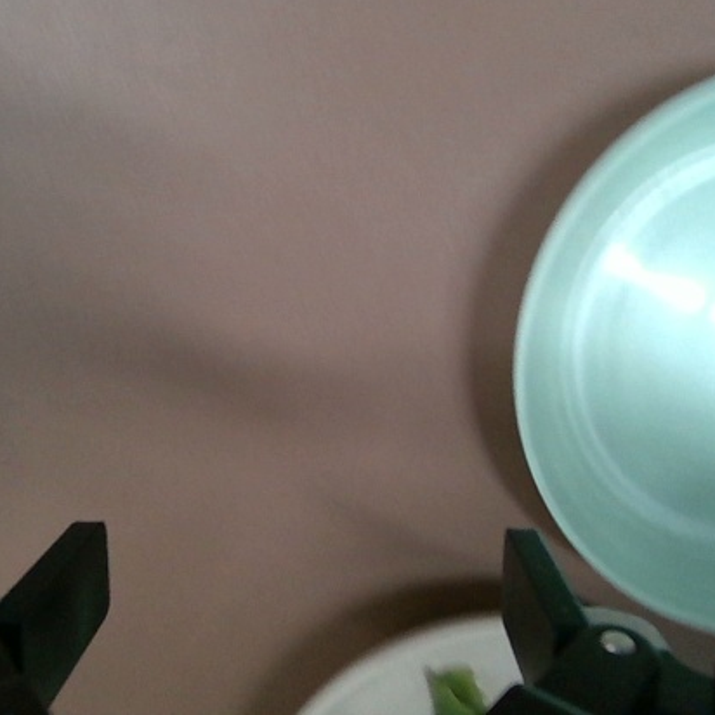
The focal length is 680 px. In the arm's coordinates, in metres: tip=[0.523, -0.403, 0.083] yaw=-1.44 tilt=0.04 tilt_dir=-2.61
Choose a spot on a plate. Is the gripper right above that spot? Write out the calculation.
Plate: at (708, 351)
Spot straight below the gripper: (318, 446)
Offset right in the picture ≈ 0.141 m
Offset up in the picture ≈ 0.035 m
Picture right, in the arm's axes = (cos(yaw), sin(yaw)) = (cos(-1.44), sin(-1.44)) = (0.130, -0.991)
Picture up, in the arm's axes = (-sin(yaw), cos(yaw)) = (0.991, 0.130)
Move = offset right · picture right + offset up · picture up = 0.141 · (0.130, -0.991) + 0.035 · (0.991, 0.130) = (0.053, -0.135) m
New position = tip + move = (0.523, -0.403) + (0.053, -0.135) = (0.576, -0.538) m
Length of the move = √(0.053² + (-0.135)²) = 0.145 m
Lined up (within 0.02 m)? 0.145 ≥ 0.02, so no
